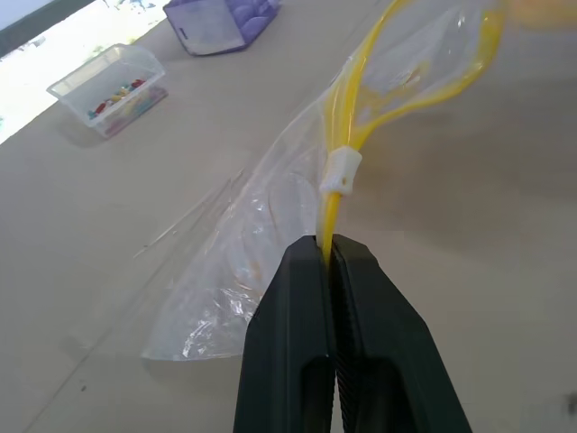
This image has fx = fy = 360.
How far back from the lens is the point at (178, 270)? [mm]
Roughly 205 mm from the viewpoint.

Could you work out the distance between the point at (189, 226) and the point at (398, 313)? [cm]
They're about 18.2 cm apart.

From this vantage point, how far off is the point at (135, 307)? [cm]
That's 19.7 cm.

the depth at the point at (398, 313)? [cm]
It's about 6.6 cm away.

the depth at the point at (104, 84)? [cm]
Maybe 38.1 cm.

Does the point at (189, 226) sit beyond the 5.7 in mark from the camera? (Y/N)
Y

